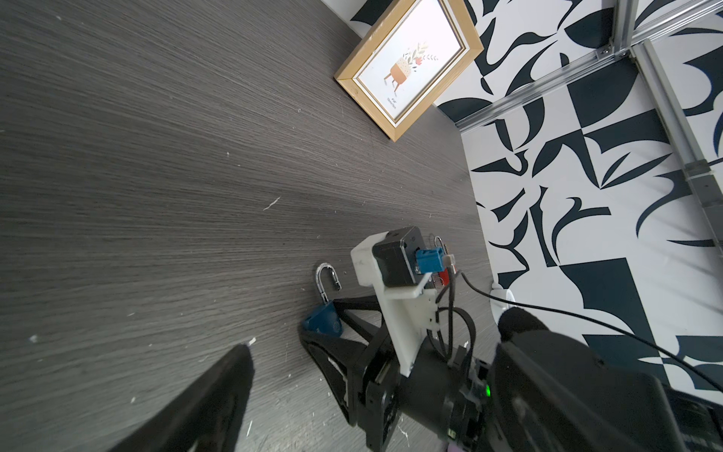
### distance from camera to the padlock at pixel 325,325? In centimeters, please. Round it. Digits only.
25

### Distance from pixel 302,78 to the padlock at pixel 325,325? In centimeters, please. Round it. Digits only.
28

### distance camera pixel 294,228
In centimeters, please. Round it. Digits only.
27

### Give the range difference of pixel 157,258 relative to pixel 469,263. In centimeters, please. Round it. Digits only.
-44

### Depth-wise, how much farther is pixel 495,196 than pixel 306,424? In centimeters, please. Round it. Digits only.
58

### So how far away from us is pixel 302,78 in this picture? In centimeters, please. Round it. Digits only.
33

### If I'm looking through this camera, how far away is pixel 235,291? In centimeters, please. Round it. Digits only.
21

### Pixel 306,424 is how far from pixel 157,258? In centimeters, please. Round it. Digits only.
18

